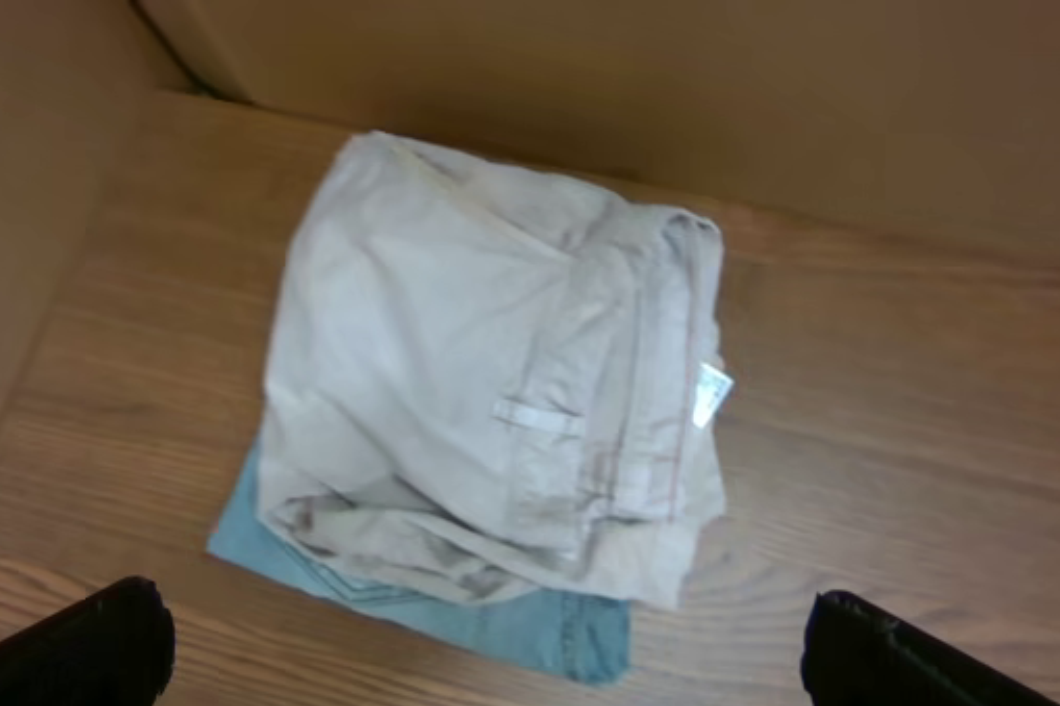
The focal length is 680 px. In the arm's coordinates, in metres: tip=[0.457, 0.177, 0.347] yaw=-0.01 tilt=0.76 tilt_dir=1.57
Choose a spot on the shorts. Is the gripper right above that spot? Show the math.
Shorts: pixel (486, 396)
Where the gripper would land: (491, 598)
Gap right in the picture ≈ -0.004 m
Gap up in the picture ≈ 0.114 m
Picture right, in the arm's axes = (cos(yaw), sin(yaw)) = (cos(-0.01), sin(-0.01)) = (1.000, -0.010)
Picture up, in the arm's axes = (-sin(yaw), cos(yaw)) = (0.010, 1.000)
Move = gap right · picture right + gap up · picture up = -0.004 · (1.000, -0.010) + 0.114 · (0.010, 1.000) = (-0.003, 0.114) m
New position = tip + move = (0.457, 0.177) + (-0.003, 0.114) = (0.454, 0.291) m
Length of the move = √((-0.003)² + 0.114²) = 0.114 m
Lined up (within 0.02 m)? 0.114 ≥ 0.02, so no
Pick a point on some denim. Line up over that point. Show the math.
Denim: pixel (446, 600)
Where the gripper would land: (491, 598)
Gap right in the picture ≈ -0.026 m
Gap up in the picture ≈ -0.001 m
Picture right, in the arm's axes = (cos(yaw), sin(yaw)) = (cos(-0.01), sin(-0.01)) = (1.000, -0.010)
Picture up, in the arm's axes = (-sin(yaw), cos(yaw)) = (0.010, 1.000)
Move = gap right · picture right + gap up · picture up = -0.026 · (1.000, -0.010) + (-0.001) · (0.010, 1.000) = (-0.026, -0.001) m
New position = tip + move = (0.457, 0.177) + (-0.026, -0.001) = (0.431, 0.176) m
Length of the move = √((-0.026)² + (-0.001)²) = 0.026 m
Lined up already (within 0.02 m)? 0.026 ≥ 0.02, so no
